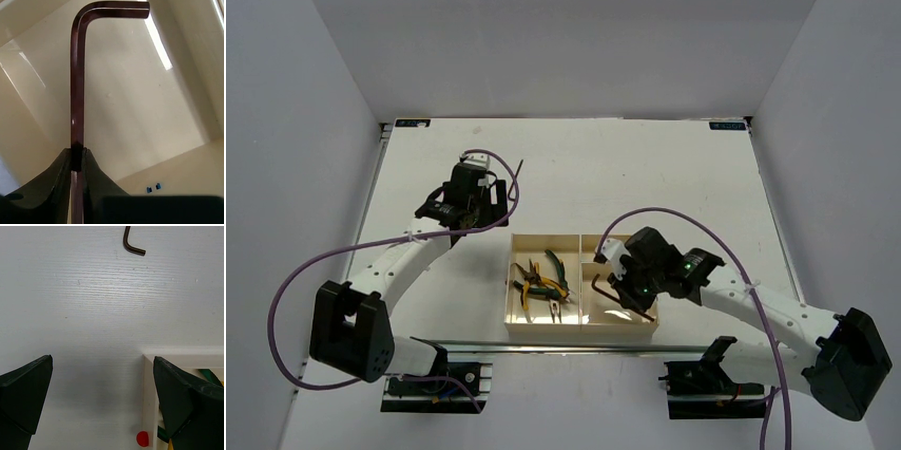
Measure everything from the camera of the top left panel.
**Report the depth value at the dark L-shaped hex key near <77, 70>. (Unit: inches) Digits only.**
4.9

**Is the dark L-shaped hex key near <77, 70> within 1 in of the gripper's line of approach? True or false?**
False.

